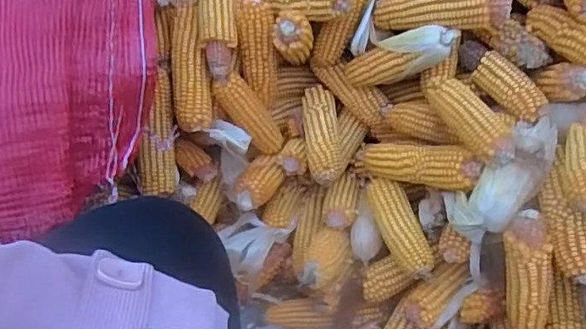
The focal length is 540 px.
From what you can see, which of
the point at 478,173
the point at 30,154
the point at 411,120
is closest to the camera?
the point at 30,154

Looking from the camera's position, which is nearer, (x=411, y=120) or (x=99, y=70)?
(x=99, y=70)

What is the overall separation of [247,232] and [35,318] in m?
0.446

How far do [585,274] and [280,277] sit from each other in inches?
15.90

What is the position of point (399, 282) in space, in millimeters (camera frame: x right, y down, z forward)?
(134, 149, 675)

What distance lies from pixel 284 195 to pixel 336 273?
0.476 ft

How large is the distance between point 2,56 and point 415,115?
43.8cm

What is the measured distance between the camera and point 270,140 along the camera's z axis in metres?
0.716

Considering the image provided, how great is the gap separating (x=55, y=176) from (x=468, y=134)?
0.419m

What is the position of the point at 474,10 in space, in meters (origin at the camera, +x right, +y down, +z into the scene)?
(0.199, -0.168, 0.596)

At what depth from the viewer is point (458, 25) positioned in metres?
0.611

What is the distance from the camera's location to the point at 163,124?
0.686 metres

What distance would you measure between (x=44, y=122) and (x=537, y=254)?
1.619 feet

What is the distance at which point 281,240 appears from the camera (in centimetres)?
74.8

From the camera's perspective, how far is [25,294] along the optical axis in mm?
284

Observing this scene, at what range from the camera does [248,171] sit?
703mm

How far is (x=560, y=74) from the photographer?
1.927 ft

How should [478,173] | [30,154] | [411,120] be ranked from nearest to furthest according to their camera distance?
[30,154] < [478,173] < [411,120]

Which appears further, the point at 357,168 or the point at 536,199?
the point at 357,168

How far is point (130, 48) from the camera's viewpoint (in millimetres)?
546

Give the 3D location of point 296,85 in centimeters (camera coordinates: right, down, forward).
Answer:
(0.6, -11.0, 77.3)

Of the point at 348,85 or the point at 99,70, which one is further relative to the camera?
the point at 348,85

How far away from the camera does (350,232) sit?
2.337ft
